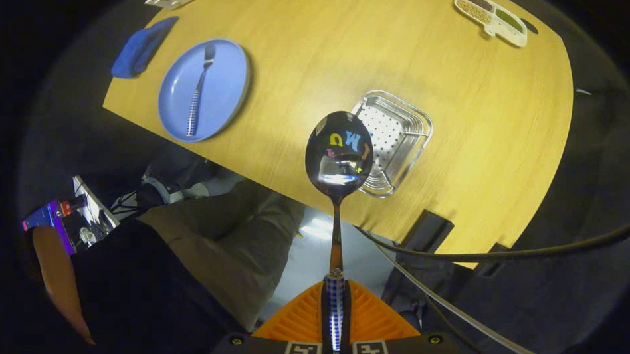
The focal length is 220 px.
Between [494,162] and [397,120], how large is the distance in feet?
0.57

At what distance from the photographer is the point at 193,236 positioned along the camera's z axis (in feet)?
1.13

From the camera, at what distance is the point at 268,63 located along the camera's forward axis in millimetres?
292

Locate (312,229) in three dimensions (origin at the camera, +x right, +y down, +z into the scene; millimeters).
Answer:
(-16, 318, 1127)

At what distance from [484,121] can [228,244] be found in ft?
1.71

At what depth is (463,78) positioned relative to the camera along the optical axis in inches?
9.16

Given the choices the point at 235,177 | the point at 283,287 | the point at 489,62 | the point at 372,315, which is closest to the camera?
the point at 372,315

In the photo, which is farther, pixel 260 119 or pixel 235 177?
pixel 235 177

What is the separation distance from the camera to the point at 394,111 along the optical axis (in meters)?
0.27

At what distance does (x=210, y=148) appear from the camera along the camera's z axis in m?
0.35

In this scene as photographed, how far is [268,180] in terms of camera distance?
340 millimetres

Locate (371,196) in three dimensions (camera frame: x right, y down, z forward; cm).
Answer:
(8.3, 3.2, 31.0)

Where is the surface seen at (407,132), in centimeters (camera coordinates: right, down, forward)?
(12.3, -7.2, 27.3)

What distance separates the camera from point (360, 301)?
0.10m

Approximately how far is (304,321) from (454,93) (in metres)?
0.34

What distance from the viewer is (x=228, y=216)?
548mm

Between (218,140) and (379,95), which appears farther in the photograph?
(218,140)

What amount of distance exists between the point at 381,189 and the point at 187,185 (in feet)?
2.52

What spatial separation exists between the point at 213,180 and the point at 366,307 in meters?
1.14

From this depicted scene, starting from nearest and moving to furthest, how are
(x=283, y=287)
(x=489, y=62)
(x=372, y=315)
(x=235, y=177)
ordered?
(x=372, y=315) < (x=489, y=62) < (x=235, y=177) < (x=283, y=287)

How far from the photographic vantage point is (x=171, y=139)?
37.1 cm

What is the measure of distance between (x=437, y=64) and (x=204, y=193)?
45.85 inches

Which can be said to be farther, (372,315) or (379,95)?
(379,95)
